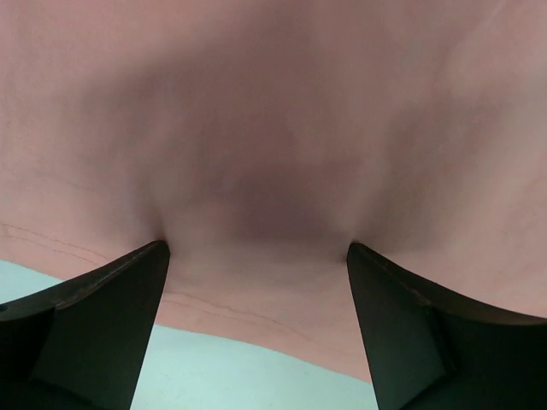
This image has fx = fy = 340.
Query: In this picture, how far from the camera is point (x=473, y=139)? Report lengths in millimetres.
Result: I'd say 113 millimetres.
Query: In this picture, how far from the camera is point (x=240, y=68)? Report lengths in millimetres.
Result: I'd say 103 millimetres.
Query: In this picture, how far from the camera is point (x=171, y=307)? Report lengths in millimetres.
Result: I'd say 189 millimetres.
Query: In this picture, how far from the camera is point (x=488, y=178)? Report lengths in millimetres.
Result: I'd say 123 millimetres.
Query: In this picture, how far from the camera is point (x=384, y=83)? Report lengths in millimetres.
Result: I'd say 103 millimetres.
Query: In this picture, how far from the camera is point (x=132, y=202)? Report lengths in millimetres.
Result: I'd say 141 millimetres.
